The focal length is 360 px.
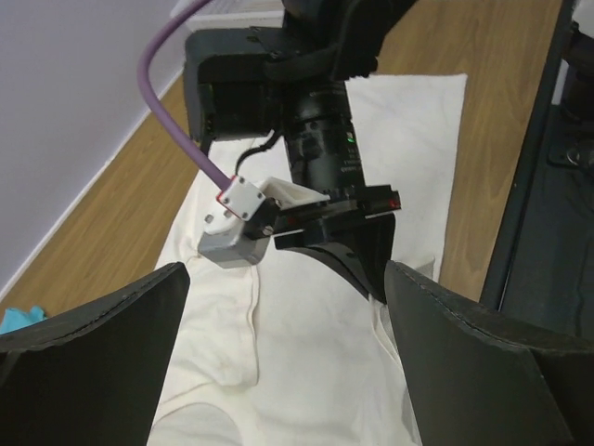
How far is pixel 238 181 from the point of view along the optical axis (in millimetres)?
200

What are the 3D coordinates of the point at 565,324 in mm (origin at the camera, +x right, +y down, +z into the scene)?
(279, 101, 377)

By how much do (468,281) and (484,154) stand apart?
19.1 centimetres

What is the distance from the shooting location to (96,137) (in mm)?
705

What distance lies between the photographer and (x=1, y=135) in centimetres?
56.9

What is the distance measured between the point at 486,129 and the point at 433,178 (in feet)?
0.374

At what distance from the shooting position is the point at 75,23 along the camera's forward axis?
61.4 cm

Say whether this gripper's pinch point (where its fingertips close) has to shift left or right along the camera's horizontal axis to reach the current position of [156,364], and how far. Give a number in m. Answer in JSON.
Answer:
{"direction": "left", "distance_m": 0.041}

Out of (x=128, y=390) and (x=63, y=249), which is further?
(x=63, y=249)

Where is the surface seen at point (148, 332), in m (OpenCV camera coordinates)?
(-0.046, 0.032, 0.111)

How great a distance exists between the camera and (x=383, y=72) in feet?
2.099

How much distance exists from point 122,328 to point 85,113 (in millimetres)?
720

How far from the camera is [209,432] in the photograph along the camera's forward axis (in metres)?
0.415

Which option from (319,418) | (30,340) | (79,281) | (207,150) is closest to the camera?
(30,340)

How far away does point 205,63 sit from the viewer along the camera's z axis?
0.220m

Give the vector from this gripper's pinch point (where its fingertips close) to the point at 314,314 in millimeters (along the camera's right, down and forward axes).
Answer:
(24, 91, 303)

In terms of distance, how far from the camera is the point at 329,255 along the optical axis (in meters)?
0.282

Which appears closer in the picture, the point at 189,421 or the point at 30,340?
the point at 30,340

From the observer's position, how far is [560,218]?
1.419ft

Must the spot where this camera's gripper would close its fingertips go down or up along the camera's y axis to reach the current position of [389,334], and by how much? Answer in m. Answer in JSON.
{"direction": "down", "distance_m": 0.073}

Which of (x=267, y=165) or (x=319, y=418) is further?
(x=267, y=165)

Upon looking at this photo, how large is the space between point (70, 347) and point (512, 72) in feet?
2.225

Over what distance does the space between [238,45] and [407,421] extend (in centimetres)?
37.8

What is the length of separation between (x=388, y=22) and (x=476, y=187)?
330 mm

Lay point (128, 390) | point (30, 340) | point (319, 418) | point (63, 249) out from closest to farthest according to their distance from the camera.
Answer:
point (30, 340), point (128, 390), point (319, 418), point (63, 249)

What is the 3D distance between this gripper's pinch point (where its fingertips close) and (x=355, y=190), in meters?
0.110

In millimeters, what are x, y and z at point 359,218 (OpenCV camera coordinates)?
(44, -7, 264)
